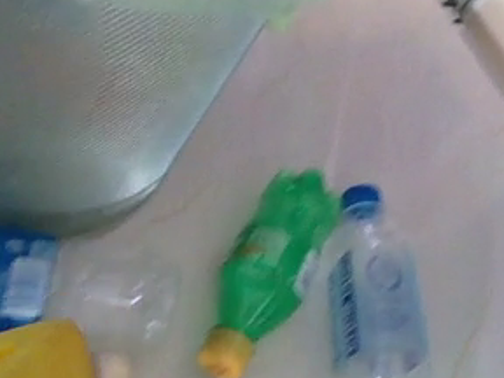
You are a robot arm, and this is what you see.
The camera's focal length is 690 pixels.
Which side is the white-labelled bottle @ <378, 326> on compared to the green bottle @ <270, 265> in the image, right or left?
Right.
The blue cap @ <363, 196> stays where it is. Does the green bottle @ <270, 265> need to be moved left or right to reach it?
Right.
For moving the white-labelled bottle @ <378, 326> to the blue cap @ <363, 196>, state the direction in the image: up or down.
Up.
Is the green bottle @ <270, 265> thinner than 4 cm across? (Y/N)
N.
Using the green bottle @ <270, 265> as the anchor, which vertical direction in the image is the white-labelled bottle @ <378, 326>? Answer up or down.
Down.
